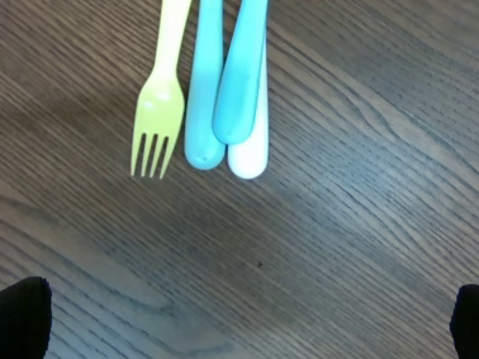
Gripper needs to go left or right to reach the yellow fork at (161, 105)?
left

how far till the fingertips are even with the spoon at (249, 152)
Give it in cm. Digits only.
13.0

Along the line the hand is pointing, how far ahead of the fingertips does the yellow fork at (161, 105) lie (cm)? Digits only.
14.1

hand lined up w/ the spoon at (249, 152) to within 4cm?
Yes

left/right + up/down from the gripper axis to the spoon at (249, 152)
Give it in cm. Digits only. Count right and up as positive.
[-0.3, -2.5]

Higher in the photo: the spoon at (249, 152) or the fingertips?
The spoon at (249, 152)

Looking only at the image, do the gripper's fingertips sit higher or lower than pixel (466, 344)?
Higher

